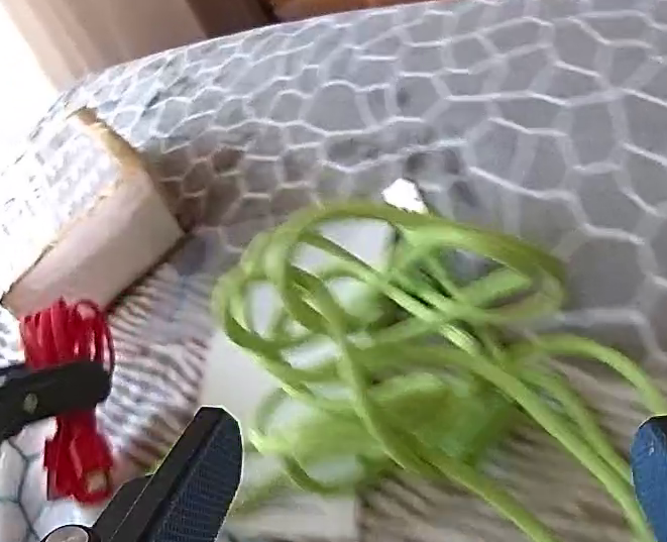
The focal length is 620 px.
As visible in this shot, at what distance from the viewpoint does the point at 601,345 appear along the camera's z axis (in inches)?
7.08

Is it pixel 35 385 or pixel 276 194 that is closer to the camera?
pixel 35 385

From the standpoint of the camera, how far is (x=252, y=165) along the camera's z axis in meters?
0.327

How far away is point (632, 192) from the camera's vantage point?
21.5 cm

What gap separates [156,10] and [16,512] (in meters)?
0.650

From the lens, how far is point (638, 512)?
5.74 inches

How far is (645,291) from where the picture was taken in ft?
0.618

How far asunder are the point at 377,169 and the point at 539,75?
9.1 cm

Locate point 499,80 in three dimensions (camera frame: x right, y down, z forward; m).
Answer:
(0.080, -0.094, 0.288)

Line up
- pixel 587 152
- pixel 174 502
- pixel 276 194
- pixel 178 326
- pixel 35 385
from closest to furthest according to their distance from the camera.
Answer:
pixel 174 502
pixel 35 385
pixel 587 152
pixel 178 326
pixel 276 194

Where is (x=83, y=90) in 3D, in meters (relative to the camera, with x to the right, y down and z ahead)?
(-0.239, -0.164, 0.534)

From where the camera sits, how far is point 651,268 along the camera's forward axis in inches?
7.58

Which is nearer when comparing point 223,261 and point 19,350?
point 223,261

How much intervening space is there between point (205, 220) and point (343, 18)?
0.174 meters

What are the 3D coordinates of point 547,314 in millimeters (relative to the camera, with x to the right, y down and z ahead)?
(71, 15, 199)

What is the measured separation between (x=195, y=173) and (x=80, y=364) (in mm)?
160

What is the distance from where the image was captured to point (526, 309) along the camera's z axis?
7.71 inches

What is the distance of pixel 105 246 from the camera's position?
281 mm

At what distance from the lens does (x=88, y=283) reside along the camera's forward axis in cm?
28.3

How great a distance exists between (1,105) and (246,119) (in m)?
0.437

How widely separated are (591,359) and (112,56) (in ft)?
2.274

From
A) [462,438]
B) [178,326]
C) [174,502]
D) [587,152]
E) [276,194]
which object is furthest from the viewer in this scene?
[276,194]
